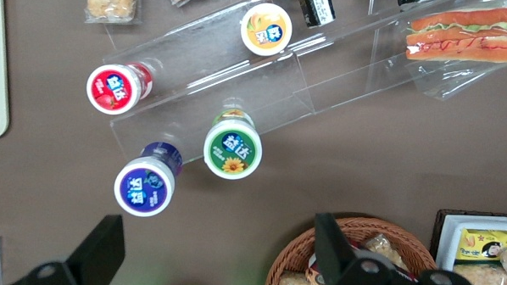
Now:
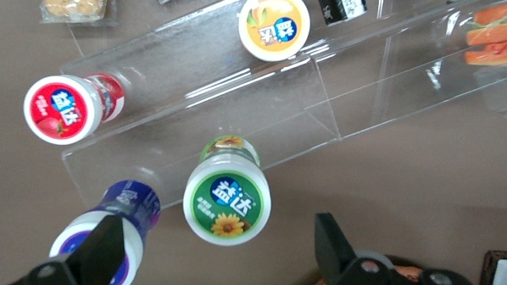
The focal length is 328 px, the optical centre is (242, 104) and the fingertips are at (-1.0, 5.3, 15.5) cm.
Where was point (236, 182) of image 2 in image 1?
[239, 136]
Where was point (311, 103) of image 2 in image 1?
[293, 87]
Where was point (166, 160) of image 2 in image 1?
[187, 127]
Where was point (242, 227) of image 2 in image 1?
[242, 167]
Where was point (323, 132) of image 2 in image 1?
[302, 108]
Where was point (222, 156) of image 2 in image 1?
[229, 120]
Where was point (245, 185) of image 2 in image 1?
[245, 138]
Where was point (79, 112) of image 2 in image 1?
[126, 91]
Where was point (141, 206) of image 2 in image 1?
[170, 158]
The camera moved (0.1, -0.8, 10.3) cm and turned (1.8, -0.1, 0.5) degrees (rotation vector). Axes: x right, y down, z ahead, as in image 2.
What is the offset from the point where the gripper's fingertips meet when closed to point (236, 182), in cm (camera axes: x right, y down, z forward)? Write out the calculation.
In image 1: (239, 136)
Lens distortion: small
Corrected for the turn = (239, 136) rotated by (-1.8, 0.1, -0.5) degrees = (240, 146)
Disparity in y = 146 - 182 = -36 px
Pixels from centre = 146 - 104 = 42 px
Depth = (focal length × move down - pixels from centre × move ahead) / disparity = (328 × (-0.8) - 42 × 10.3) / (-36) = (-262.4 - 432.6) / (-36) = -695 / (-36) = 19.3 cm
Right of the camera = (x - centre x) × depth / focal length = (236 - 242) × 19.3 / 328 = -0.4 cm
Down from the camera = (y - centre y) × depth / focal length = (182 - 104) × 19.3 / 328 = 4.6 cm
Offset = (right, down, depth) - fingertips = (-0.4, 4.6, 19.3) - (-1.0, 5.3, 15.5) = (0.6, -0.7, 3.8) cm
Between the fingers? no
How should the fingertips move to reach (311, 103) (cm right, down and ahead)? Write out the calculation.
In image 1: (293, 87)
Lens distortion: small
Corrected for the turn = (293, 87) rotated by (-1.8, 0.1, -0.5) degrees = (293, 97)
Disparity in x = 293 - 311 = -18 px
Pixels from centre = 293 - 242 = 51 px
Depth = (focal length × move right - pixels from centre × move ahead) / disparity = (328 × 0.1 - 51 × 10.3) / (-18) = (32.8 - 525.3) / (-18) = -492.5 / (-18) = 27.4 cm
Right of the camera = (x - centre x) × depth / focal length = (311 - 242) × 27.4 / 328 = 5.8 cm
Down from the camera = (y - centre y) × depth / focal length = (103 - 104) × 27.4 / 328 = -0.1 cm
Offset = (right, down, depth) - fingertips = (5.8, -0.1, 27.4) - (-1.0, 5.3, 15.5) = (6.8, -5.4, 11.9) cm
Between the fingers? no
